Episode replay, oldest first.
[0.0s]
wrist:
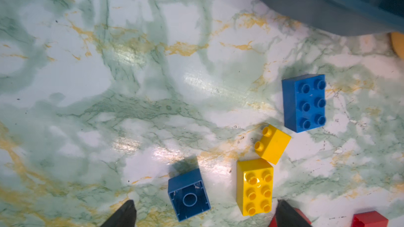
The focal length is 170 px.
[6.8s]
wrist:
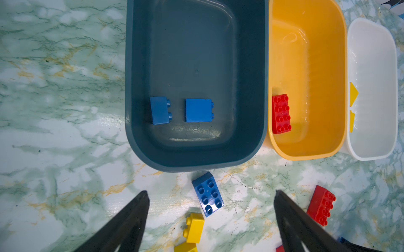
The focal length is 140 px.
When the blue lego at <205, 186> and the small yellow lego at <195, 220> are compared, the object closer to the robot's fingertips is the blue lego.
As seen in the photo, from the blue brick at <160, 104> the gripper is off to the right.
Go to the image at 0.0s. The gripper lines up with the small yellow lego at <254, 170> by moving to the right.
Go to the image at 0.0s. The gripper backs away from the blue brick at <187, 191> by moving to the right.
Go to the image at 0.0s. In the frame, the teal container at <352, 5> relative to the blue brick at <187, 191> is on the right.
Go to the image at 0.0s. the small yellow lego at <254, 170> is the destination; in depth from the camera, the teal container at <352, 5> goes farther
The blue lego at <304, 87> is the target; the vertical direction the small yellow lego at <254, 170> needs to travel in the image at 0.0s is up.
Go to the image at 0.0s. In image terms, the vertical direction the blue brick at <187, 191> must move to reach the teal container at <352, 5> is up.
